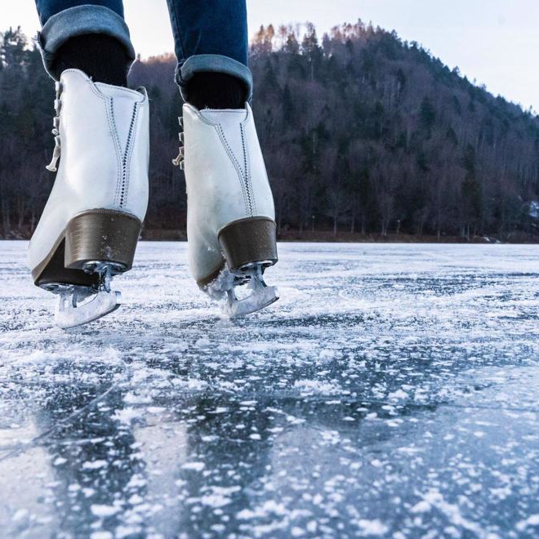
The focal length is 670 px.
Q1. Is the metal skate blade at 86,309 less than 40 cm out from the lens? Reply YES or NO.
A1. NO

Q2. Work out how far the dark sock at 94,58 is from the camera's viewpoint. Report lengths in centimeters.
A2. The depth is 75.8 cm.

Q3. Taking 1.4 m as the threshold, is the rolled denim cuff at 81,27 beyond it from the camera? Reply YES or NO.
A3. NO

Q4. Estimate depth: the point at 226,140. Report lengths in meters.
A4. I'd say 0.825 m.

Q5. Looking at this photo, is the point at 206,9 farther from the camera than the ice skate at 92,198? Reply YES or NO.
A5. YES

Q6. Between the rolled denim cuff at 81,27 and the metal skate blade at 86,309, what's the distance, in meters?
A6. About 0.308 m, straight-line.

